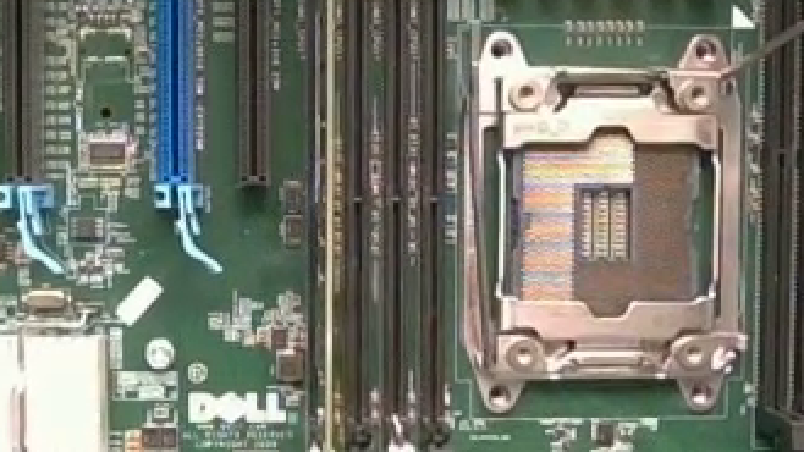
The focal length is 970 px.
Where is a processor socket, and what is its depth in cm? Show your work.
Location: (604, 172)
Edge pixels: (604, 69), (604, 379)
Size in pixels = 379 - 69 = 310 px
True size ~ 8.5 cm
Distance = focal length * true size / size in pixels = 970 * 8.5 / 310 = 26.6 cm
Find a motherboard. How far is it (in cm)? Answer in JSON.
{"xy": [365, 184], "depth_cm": 26.6}
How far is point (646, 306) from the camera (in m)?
0.266
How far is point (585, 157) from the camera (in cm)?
26.5
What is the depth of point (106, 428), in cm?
26.6
